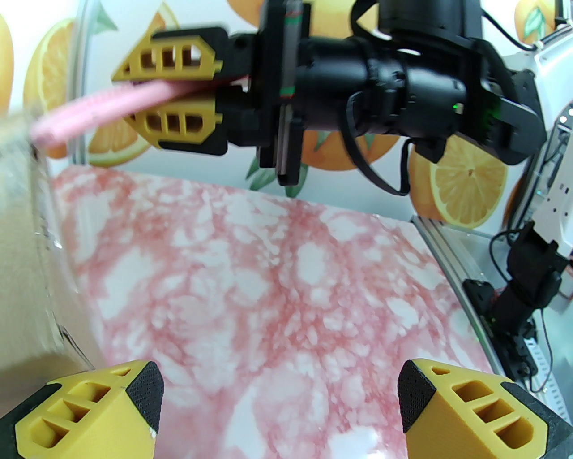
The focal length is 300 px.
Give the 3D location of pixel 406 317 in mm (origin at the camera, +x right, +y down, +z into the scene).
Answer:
(150, 101, 321)

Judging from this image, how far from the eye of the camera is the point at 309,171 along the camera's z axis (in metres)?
0.55

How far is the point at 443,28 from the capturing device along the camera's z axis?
0.12 meters

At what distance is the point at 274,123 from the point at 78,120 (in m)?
0.09

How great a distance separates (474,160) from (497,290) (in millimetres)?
286

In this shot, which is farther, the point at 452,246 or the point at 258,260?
the point at 452,246

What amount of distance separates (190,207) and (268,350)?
26.1 cm

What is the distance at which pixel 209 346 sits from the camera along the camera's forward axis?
9.66 inches

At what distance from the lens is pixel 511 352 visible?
0.894ft

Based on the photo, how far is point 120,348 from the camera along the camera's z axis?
0.22 m

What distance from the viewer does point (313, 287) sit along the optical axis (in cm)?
34.3

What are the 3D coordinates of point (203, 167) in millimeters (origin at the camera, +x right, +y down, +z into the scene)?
(-143, -119, 553)

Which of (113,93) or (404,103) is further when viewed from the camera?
(404,103)

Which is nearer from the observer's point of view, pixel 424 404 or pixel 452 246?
pixel 424 404

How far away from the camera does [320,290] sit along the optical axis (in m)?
0.34

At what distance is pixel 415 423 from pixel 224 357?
0.636 feet

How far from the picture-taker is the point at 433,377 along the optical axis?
0.238ft

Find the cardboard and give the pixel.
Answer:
(22, 269)
